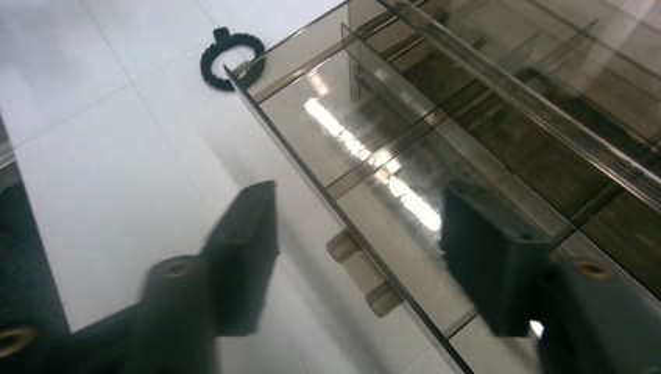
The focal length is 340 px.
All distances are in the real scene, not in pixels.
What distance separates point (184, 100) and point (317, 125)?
0.115 metres

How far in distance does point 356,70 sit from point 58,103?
260mm

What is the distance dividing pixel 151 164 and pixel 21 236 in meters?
0.117

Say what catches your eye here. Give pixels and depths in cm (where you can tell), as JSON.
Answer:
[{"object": "ring", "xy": [228, 58]}, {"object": "white counter", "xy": [95, 156], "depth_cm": 26.3}, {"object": "organizer box", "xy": [437, 148]}]

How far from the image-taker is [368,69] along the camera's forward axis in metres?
0.212

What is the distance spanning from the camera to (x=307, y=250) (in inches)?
8.60

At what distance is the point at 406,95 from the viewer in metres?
0.197

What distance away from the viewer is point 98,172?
25.7cm

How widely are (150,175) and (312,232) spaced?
0.132m

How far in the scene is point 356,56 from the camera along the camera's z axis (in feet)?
0.695

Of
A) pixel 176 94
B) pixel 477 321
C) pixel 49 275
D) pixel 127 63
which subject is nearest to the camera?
pixel 477 321

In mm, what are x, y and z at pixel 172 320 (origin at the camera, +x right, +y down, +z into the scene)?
(-25, 21, 53)

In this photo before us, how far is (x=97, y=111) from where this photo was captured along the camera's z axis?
28.3 centimetres

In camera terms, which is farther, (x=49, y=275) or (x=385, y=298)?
(x=49, y=275)

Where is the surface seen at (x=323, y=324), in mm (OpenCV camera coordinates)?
(-4, 81, 199)

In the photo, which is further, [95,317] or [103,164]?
[103,164]

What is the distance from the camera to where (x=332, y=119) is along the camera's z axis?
26.0 centimetres

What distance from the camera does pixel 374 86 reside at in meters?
0.217
